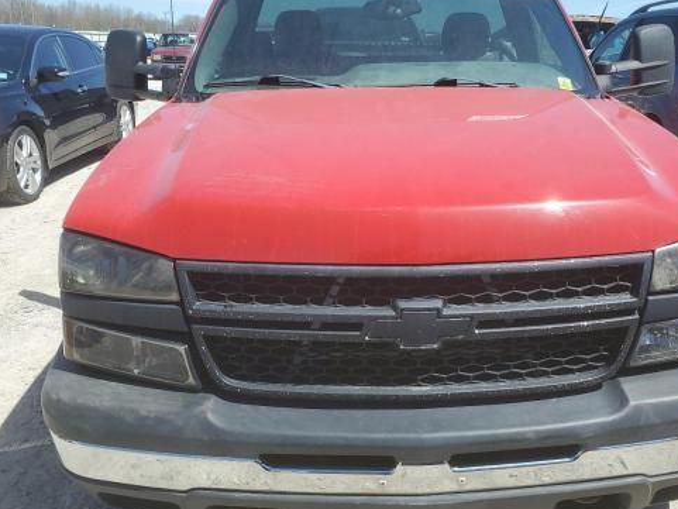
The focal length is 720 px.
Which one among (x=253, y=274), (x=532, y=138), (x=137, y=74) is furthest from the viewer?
(x=137, y=74)

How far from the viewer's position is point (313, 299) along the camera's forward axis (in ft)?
6.14

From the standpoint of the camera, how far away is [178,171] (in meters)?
2.08

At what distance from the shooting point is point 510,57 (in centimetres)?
319

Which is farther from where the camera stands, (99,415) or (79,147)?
(79,147)

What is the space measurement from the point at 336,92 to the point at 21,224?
4566 millimetres

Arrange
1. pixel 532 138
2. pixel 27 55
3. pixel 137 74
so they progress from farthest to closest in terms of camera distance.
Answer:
pixel 27 55, pixel 137 74, pixel 532 138

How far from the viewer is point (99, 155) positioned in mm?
10132

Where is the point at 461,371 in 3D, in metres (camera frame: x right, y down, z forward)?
(0.33, 0.31, 1.91)

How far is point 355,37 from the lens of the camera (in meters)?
3.20

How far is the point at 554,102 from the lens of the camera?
105 inches

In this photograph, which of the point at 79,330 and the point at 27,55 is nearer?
the point at 79,330

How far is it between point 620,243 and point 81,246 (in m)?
1.44

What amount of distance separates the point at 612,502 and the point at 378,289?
895mm

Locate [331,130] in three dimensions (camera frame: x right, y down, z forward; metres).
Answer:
(-0.02, -0.40, 2.29)

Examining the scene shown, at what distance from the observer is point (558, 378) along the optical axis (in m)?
1.92

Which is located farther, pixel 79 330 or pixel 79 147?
pixel 79 147

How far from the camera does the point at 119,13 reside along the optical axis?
245 feet

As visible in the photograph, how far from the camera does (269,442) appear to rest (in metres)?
1.82

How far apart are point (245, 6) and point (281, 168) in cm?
171

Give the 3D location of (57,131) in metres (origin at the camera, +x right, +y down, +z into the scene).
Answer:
(-2.96, -1.29, 7.73)

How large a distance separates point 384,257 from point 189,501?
32.7 inches

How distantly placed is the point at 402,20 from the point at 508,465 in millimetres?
2157
